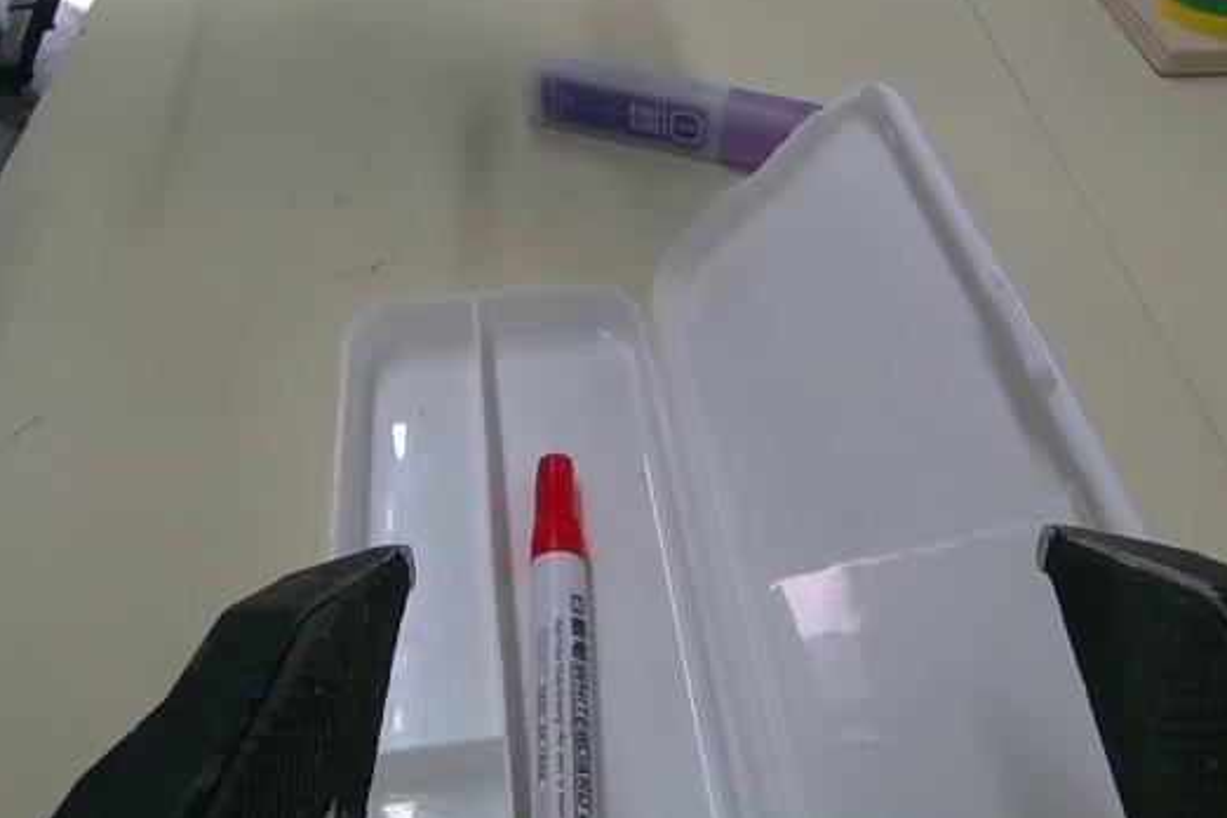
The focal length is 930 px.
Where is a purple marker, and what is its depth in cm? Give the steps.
Location: (692, 118)
Endpoints: (663, 148), (677, 79)
Span in pixels = √((677 − 663)² + (148 − 79)²) = 70 px
True span ≈ 2.4 cm
Distance = focal length × true span ÷ span in pixels = 930 × 2.4 ÷ 70 = 31.9 cm
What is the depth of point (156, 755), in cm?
6.1
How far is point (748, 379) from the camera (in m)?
0.242
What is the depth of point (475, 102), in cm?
36.0
